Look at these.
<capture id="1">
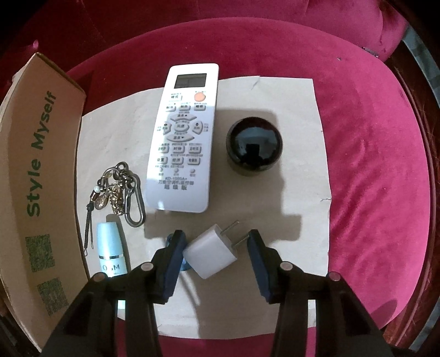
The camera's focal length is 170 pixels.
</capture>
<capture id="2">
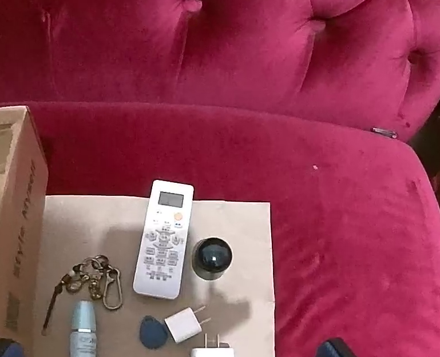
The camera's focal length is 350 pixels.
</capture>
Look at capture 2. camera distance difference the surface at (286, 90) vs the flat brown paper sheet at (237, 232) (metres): 0.120
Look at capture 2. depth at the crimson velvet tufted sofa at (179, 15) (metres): 0.430
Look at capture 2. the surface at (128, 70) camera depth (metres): 0.468
